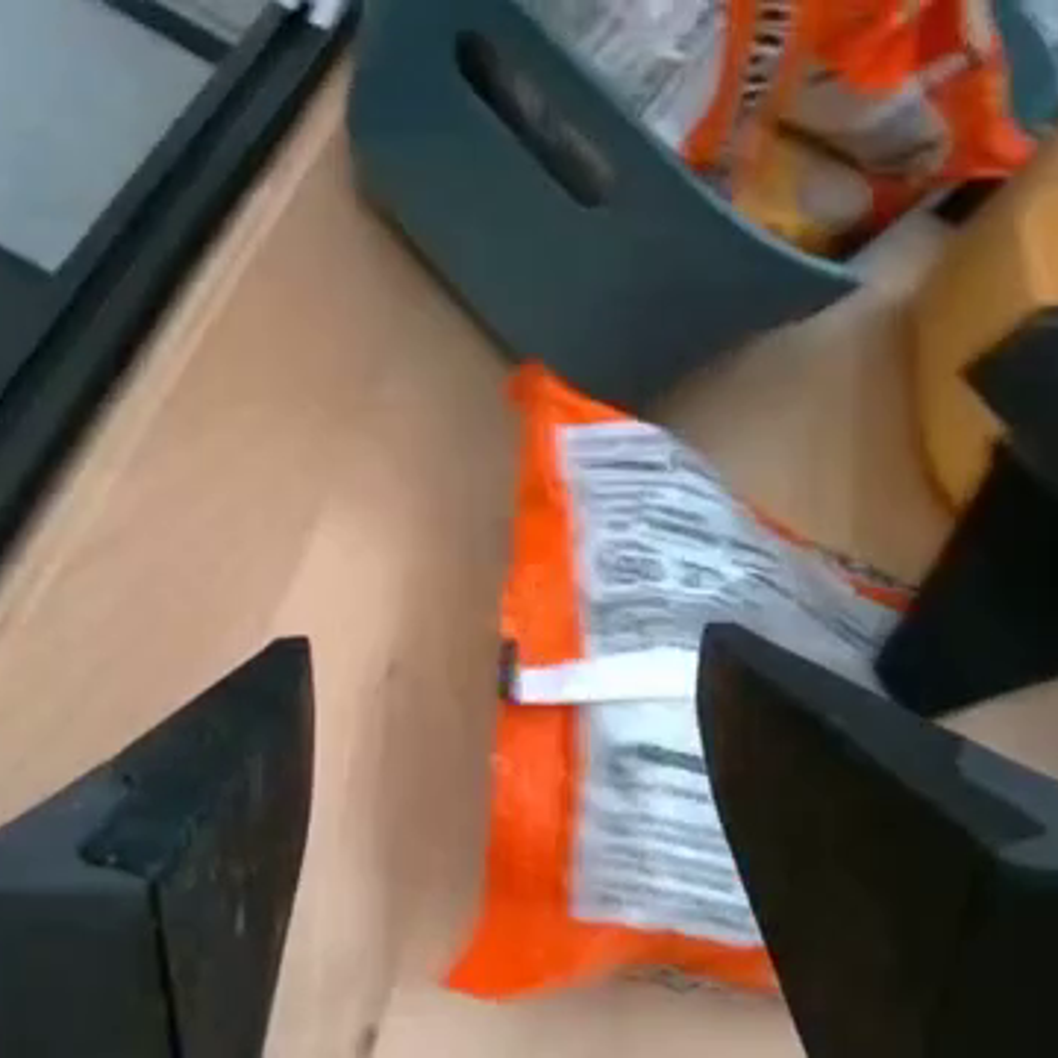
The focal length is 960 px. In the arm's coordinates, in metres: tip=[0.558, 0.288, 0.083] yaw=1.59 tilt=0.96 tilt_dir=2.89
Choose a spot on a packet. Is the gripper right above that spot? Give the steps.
Packet: at (648, 553)
Where the gripper would land: (300, 851)
Error right in the picture ~ 0.056 m
Error up in the picture ~ 0.053 m
Picture right, in the arm's axes = (cos(yaw), sin(yaw)) = (cos(1.59), sin(1.59)) = (-0.019, 1.000)
Picture up, in the arm's axes = (-sin(yaw), cos(yaw)) = (-1.000, -0.019)
Move = error right * picture right + error up * picture up = 0.056 * (-0.019, 1.000) + 0.053 * (-1.000, -0.019) = (-0.054, 0.055) m
Target = tip + move = (0.558, 0.288) + (-0.054, 0.055) = (0.504, 0.343) m
Distance to move = sqrt((-0.054)**2 + 0.055**2) = 0.077 m
Lined up (within 0.02 m)? 0.077 >= 0.02, so no
